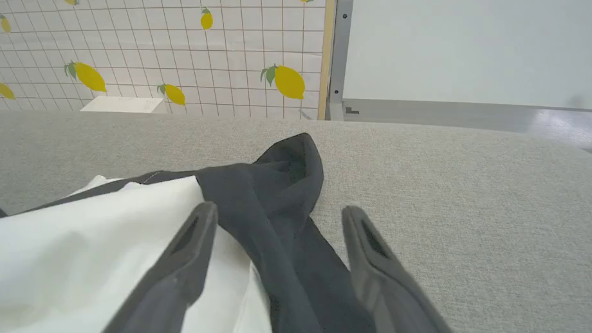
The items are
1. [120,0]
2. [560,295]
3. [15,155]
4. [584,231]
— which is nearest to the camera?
[560,295]

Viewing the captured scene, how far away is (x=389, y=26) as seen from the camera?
94.0cm

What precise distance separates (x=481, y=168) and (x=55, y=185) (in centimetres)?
39.4

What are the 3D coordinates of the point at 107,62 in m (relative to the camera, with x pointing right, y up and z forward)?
(-0.534, 0.298, 0.867)

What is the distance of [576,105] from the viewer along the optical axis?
1.03 metres

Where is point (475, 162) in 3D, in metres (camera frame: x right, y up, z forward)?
(0.171, 0.003, 0.321)

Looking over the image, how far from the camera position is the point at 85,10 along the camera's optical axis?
78.6cm

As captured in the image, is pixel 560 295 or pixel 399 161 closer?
pixel 560 295

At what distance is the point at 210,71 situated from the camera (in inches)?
33.97

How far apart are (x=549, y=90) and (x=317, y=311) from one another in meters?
1.15

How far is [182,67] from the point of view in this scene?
2.828 ft

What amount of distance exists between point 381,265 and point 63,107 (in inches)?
47.32

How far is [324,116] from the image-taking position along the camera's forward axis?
0.92m

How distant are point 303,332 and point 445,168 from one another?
219 mm

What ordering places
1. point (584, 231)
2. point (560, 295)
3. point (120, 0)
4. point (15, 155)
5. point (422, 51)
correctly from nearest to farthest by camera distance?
point (560, 295)
point (584, 231)
point (15, 155)
point (120, 0)
point (422, 51)

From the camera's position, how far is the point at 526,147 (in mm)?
354

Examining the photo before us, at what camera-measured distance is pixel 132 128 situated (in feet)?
1.19

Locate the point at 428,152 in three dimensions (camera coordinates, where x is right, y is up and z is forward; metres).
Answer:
(0.132, 0.013, 0.333)

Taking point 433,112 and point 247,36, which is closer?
point 247,36

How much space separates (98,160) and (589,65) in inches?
48.97

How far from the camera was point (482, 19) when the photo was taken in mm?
910

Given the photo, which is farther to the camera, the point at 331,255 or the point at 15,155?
the point at 15,155
